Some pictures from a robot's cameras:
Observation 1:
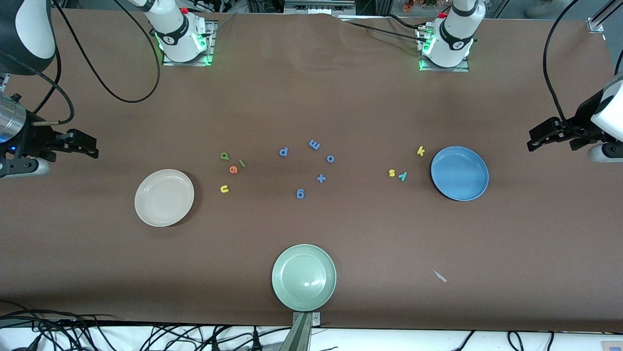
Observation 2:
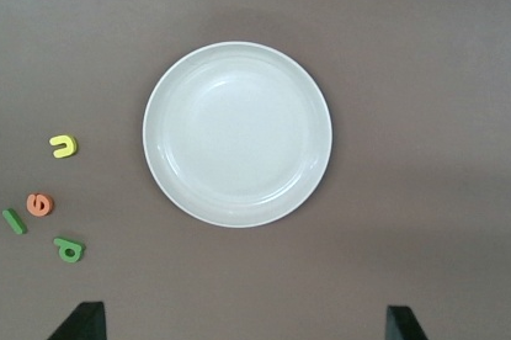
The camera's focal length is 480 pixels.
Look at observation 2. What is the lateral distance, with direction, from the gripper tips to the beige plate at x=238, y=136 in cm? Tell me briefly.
About 3.3 cm to the left.
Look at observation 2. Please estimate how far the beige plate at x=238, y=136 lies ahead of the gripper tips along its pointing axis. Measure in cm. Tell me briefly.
36.4 cm forward.
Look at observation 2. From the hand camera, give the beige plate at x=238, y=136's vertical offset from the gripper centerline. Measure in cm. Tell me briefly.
Should be 2.5 cm up.
